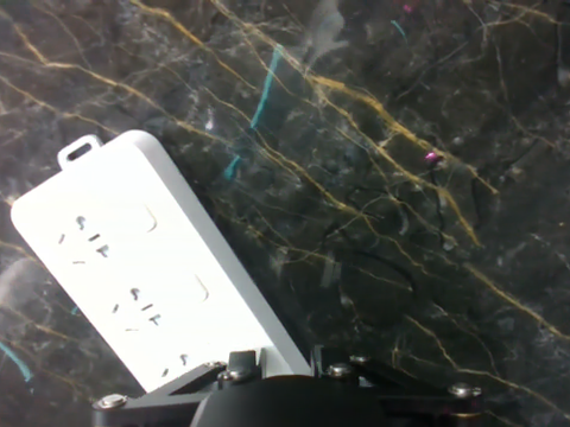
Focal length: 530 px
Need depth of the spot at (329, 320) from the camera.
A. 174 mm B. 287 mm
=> B
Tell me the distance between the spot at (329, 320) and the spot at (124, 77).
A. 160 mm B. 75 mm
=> A
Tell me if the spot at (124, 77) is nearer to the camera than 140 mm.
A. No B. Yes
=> A
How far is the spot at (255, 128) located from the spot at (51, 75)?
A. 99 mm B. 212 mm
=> A
